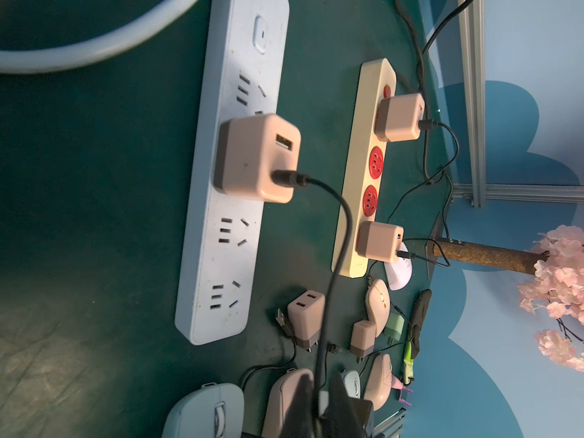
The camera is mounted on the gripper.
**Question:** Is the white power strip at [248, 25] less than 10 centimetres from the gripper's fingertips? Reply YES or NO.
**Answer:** NO.

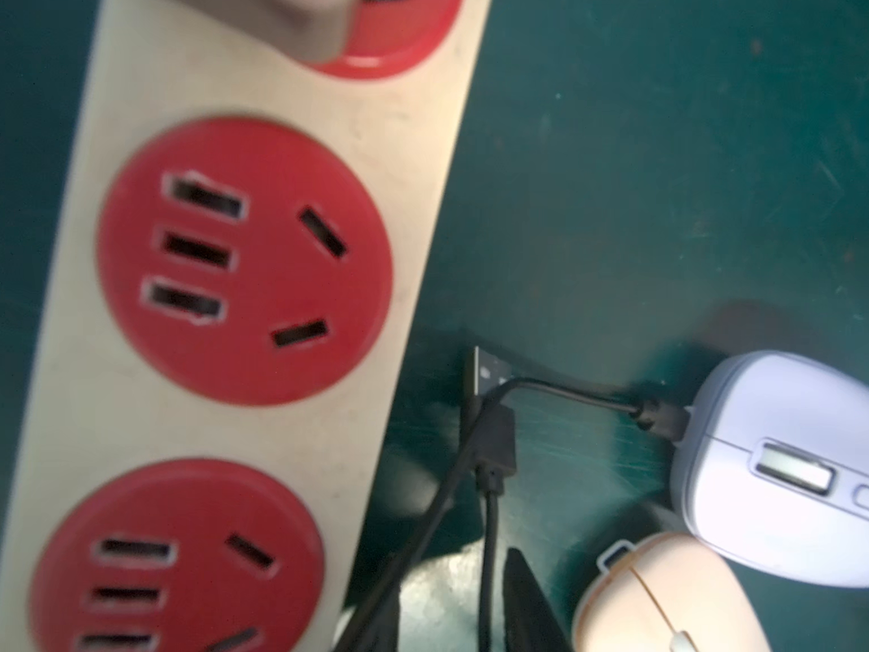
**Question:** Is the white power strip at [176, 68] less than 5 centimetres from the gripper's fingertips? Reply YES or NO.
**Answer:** NO.

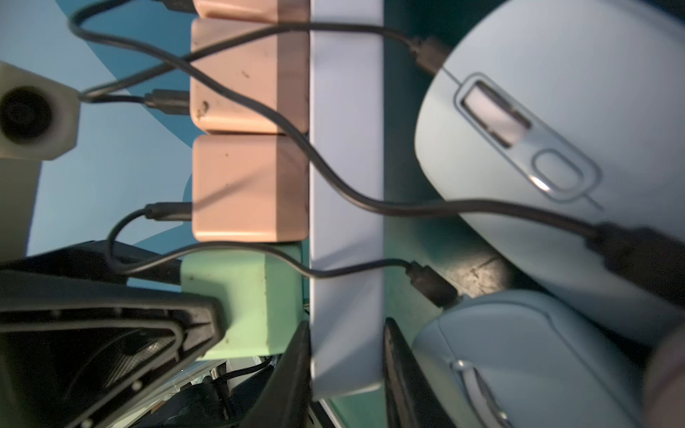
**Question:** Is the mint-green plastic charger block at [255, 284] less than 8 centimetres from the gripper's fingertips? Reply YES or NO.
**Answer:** YES.

